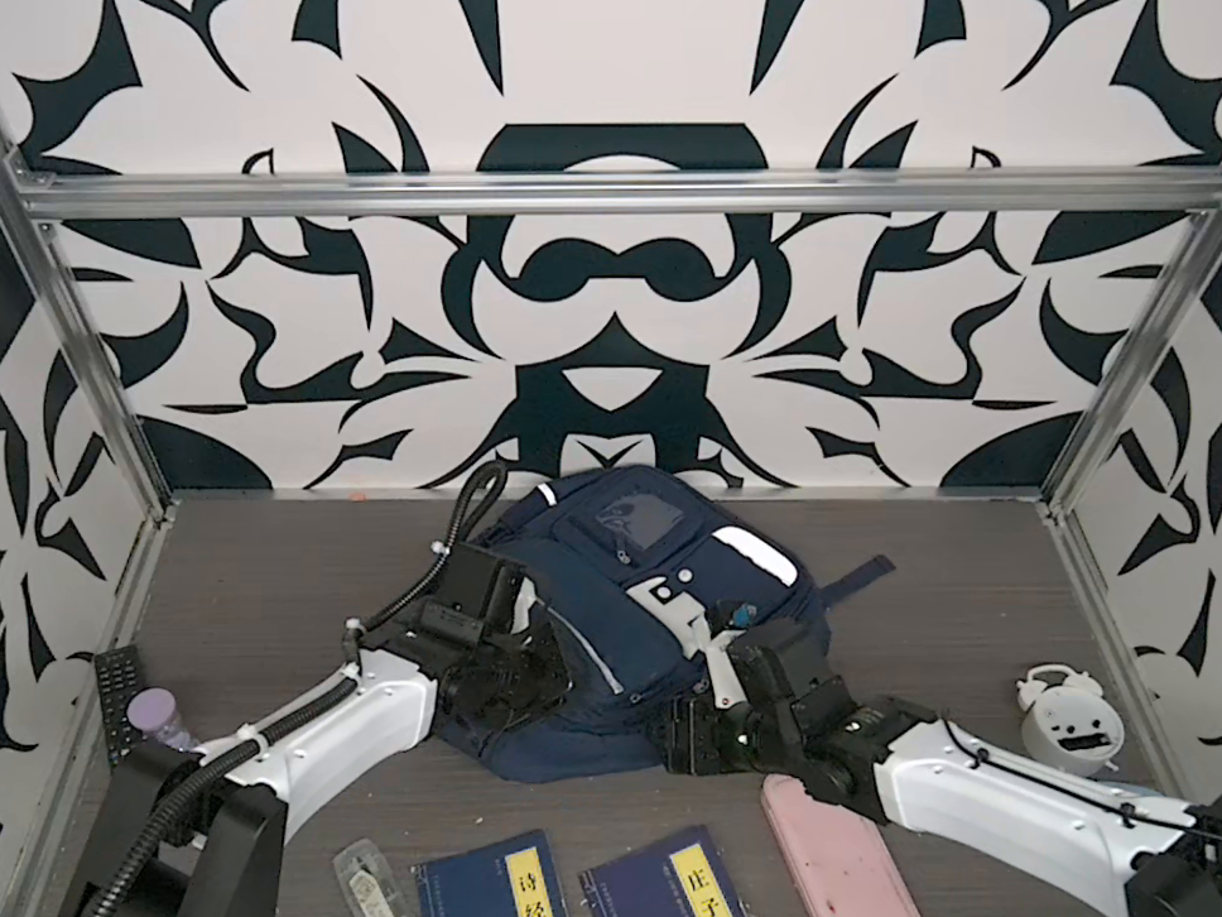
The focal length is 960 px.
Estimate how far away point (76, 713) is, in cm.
109.1
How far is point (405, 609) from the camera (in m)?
0.74
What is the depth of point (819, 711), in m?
0.70
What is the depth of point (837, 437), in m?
1.24
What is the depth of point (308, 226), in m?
1.00
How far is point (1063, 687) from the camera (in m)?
1.02
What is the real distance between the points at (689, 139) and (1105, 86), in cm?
38.7
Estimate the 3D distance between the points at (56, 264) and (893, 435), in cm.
99.0
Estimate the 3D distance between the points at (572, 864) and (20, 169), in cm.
85.9
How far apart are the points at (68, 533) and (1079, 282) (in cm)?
116.4
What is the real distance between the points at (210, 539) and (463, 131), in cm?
61.2
